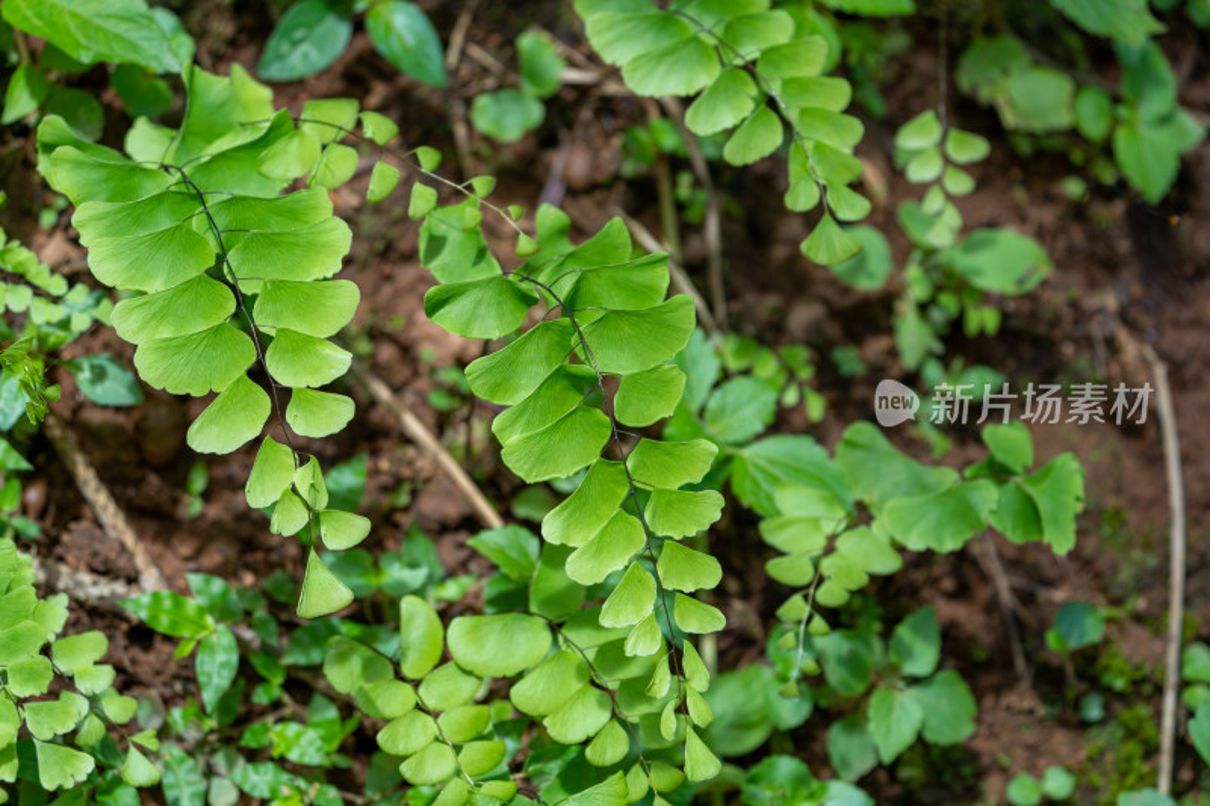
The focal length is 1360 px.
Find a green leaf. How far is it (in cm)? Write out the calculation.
Pixel: (102, 176)
Endpoints: (50, 164), (165, 188)
Apparent span = √((165 − 50)² + (188 − 164)²) = 117 px
Physical span ≈ 3.4 cm
Depth = focal length × physical span ÷ apparent span = 1360 × 3.4 ÷ 117 = 39.5 cm
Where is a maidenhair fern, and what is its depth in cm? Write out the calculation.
Pixel: (611, 501)
Endpoints: (539, 210), (639, 796)
Apparent span = √((639 − 539)² + (796 − 210)²) = 594 px
Physical span ≈ 16.5 cm
Depth = focal length × physical span ÷ apparent span = 1360 × 16.5 ÷ 594 = 37.8 cm
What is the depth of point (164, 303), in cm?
36.6
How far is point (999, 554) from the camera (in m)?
0.58
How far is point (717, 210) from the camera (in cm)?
57.4
